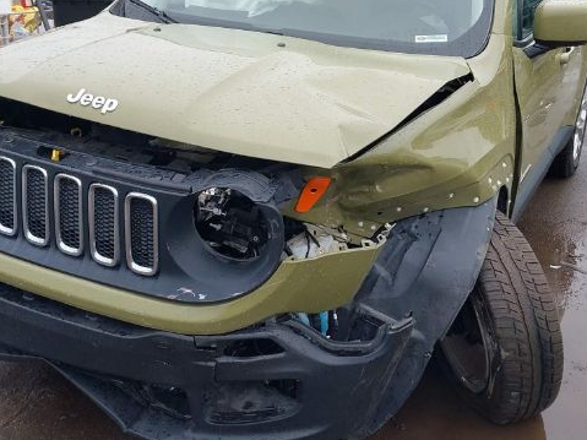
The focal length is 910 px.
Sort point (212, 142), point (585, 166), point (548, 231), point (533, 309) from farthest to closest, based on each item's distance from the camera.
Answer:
point (585, 166)
point (548, 231)
point (533, 309)
point (212, 142)

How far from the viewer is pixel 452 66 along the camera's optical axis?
326 centimetres

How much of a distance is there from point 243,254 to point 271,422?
1.63 ft

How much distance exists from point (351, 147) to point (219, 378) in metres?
0.75

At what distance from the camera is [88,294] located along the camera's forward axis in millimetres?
2630

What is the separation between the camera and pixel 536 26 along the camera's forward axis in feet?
12.1

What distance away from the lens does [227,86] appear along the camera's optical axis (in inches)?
112

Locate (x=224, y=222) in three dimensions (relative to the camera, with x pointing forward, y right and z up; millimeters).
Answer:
(2742, -208, -7)

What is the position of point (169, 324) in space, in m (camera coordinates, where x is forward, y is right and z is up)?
(2.54, -0.35, -0.29)

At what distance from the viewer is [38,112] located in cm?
313

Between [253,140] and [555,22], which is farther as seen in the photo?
[555,22]

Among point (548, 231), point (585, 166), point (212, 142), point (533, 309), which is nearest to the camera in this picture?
point (212, 142)

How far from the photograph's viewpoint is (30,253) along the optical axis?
9.08 feet

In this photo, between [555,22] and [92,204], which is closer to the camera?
[92,204]

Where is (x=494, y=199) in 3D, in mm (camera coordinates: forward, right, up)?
(3123, 687, 72)

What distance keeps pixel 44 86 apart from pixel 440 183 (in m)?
1.30

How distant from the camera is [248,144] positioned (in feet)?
8.38

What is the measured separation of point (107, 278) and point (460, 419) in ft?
5.09

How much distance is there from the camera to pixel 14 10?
8.42 m

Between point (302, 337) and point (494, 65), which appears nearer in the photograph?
point (302, 337)

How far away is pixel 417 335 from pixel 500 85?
111 cm

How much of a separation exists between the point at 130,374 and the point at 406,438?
1.18 meters

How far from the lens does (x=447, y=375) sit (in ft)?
11.5
